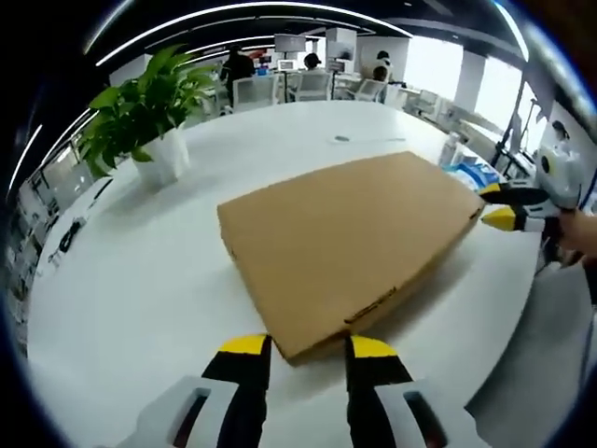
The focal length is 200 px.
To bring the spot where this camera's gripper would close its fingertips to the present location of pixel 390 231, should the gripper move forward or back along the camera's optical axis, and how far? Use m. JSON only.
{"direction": "forward", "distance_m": 0.021}

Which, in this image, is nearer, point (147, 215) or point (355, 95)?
point (147, 215)

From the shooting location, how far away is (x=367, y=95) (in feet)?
7.447

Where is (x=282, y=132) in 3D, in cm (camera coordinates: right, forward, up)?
(-8.0, 53.4, 33.8)

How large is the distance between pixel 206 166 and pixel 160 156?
12.6cm

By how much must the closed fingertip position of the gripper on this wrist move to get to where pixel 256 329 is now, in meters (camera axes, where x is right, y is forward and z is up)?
(-0.054, 0.071, -0.045)

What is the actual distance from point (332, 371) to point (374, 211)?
0.524 feet

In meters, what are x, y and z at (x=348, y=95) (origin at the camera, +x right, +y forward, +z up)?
(0.627, 2.407, 2.290)

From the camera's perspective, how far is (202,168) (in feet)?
1.349

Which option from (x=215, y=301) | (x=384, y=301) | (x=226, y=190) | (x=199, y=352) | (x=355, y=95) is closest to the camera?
(x=384, y=301)

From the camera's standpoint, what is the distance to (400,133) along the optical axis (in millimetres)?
578

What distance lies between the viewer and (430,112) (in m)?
3.174

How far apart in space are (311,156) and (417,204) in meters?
0.319

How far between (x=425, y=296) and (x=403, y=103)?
5.007 meters

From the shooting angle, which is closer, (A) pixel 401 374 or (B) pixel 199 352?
(A) pixel 401 374

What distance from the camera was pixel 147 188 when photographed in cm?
38.3

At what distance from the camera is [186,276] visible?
0.232 metres

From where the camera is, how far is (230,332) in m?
0.191

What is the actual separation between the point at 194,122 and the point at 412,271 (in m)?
3.198

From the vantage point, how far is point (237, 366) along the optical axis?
69 mm

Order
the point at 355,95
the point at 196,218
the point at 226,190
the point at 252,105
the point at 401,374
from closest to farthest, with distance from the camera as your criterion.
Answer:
the point at 401,374
the point at 196,218
the point at 226,190
the point at 252,105
the point at 355,95

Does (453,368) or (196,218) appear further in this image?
(196,218)

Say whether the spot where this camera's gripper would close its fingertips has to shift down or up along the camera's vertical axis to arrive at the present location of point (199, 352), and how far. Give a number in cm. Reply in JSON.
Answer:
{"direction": "down", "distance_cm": 7.4}

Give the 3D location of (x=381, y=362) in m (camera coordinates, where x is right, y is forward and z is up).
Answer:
(0.033, 0.072, -0.054)

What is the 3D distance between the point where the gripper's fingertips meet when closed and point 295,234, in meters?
0.059

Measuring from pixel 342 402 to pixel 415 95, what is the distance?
5283 millimetres

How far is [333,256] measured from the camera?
0.129m
